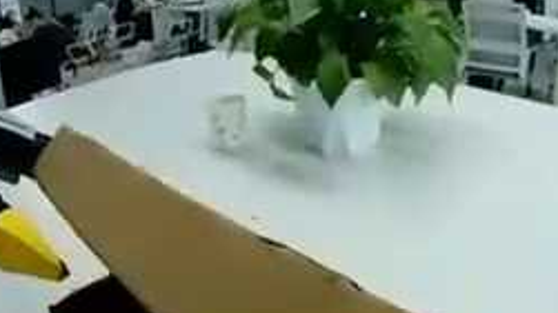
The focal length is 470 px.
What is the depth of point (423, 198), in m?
0.619
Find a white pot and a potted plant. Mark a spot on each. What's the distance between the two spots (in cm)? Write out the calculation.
White pot: pixel (345, 127), depth: about 73.4 cm
Potted plant: pixel (359, 38), depth: about 63.1 cm
Offset in the image plane: about 11.3 cm
Depth offset = 73.4 - 63.1 = 10.3 cm
Straight-line distance = sqrt(offset in the image plane^2 + depth offset^2) = sqrt(11.3^2 + 10.3^2) = 15.3 cm
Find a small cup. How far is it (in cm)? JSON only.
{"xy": [225, 109], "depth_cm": 76.8}
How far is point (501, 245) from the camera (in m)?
0.516
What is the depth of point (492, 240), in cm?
52.3
